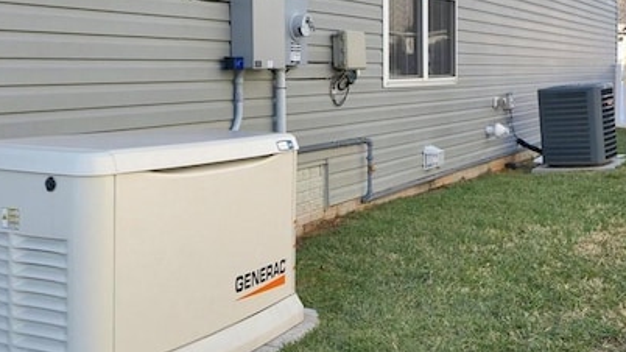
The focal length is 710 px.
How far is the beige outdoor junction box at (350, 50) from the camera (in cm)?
515.6
